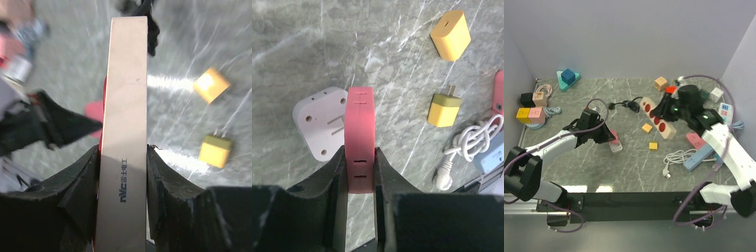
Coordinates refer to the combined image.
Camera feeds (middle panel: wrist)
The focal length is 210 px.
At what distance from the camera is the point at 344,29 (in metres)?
0.185

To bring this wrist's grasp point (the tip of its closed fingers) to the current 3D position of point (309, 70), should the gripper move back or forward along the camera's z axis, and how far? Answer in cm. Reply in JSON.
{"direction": "forward", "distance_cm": 3.0}

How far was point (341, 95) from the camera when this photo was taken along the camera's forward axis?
191mm

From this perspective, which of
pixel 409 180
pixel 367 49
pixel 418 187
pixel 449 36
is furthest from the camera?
pixel 418 187

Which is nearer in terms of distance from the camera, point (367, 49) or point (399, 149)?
point (367, 49)

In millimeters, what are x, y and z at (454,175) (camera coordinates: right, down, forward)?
(174, 113, 469)

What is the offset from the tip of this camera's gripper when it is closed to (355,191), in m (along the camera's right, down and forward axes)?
(-0.003, 0.022, -0.022)

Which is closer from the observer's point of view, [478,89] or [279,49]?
[279,49]

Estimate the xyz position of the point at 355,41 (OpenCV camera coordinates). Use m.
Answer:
(-0.022, -0.082, 0.197)

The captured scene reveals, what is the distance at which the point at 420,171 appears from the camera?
14.33 inches

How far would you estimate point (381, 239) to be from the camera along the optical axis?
0.070 metres

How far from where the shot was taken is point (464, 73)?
0.341 meters

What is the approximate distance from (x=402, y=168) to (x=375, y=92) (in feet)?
0.481

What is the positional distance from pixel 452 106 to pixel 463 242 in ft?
0.954

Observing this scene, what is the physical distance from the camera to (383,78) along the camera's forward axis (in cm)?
23.5

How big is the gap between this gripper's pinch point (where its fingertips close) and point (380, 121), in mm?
112

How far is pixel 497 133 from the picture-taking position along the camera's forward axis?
1.460ft

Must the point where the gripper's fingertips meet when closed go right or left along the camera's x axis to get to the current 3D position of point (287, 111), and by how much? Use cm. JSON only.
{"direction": "left", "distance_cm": 7.0}

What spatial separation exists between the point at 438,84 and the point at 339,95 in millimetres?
172

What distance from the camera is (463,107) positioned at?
0.380 metres

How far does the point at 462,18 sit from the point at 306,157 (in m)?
0.238

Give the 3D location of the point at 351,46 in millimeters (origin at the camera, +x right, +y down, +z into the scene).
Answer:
(-26, -76, 197)

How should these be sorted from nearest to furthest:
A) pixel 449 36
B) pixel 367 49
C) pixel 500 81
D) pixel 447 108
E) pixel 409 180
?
pixel 367 49
pixel 449 36
pixel 447 108
pixel 409 180
pixel 500 81

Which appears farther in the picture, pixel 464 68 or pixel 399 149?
pixel 464 68

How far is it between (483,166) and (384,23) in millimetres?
347

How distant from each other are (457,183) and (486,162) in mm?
110

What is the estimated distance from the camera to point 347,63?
20.0 cm
